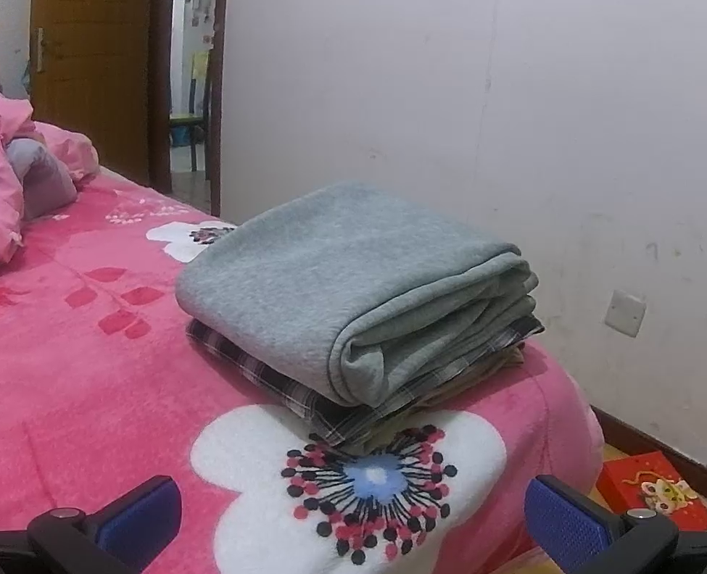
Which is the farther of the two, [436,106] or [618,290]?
[436,106]

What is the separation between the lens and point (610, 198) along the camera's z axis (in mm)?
1095

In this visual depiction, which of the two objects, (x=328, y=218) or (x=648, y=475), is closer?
(x=328, y=218)

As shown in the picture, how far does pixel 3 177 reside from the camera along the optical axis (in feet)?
2.39

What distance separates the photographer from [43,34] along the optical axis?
1917mm

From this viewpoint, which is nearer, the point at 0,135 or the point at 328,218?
the point at 328,218

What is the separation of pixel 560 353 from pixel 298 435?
103.1cm

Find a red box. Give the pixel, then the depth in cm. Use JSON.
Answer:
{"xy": [657, 493], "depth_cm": 94.9}

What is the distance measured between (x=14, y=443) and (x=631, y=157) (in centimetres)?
117.8

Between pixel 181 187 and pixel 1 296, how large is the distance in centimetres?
258.9

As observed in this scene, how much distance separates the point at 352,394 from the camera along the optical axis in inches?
13.69

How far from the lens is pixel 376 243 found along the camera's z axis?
46.9 centimetres

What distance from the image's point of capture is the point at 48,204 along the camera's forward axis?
0.90m

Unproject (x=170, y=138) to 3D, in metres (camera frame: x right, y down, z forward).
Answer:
(-1.071, -0.900, 2.993)

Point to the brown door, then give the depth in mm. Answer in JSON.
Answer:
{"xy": [98, 0], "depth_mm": 2147}

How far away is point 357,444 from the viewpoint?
0.37 metres

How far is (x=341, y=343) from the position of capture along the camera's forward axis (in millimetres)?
336

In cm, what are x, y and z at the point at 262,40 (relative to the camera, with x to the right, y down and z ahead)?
(-34.0, -93.9, 187.2)

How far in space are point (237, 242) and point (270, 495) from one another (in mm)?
242
